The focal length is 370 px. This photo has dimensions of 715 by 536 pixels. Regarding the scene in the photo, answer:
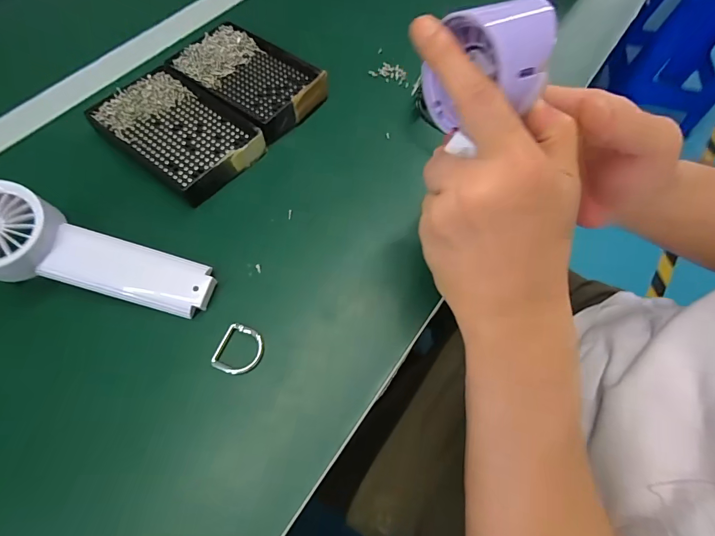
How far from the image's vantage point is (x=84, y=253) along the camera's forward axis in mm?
264

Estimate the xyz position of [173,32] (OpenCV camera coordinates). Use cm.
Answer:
(-21.0, -26.9, 42.1)

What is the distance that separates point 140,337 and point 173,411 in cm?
7.6

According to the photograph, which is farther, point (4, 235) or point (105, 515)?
point (105, 515)

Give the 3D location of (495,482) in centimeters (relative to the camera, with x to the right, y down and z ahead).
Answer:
(8.8, 13.6, 23.4)

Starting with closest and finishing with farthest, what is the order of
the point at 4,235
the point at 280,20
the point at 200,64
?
the point at 4,235 < the point at 200,64 < the point at 280,20

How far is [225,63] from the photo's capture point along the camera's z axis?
1.222 feet

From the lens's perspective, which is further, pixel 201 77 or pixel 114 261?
pixel 201 77

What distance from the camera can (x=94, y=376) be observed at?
319mm

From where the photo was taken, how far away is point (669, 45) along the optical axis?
1312mm

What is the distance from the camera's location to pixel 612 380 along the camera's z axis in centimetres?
30.5

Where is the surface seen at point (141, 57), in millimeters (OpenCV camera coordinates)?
(-235, -229, 402)

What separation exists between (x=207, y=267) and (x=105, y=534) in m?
0.204

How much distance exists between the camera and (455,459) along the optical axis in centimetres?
35.0

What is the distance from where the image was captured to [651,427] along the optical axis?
10.41 inches

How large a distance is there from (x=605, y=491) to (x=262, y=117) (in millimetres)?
410

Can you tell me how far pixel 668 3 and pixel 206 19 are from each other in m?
1.659

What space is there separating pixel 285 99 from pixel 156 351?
0.890 feet

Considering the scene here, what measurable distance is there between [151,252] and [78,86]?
0.770ft

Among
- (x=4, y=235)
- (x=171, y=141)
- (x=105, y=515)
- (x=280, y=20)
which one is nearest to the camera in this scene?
(x=4, y=235)

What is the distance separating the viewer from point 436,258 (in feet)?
0.720

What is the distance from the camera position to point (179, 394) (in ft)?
1.166

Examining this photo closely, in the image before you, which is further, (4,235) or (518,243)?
(4,235)
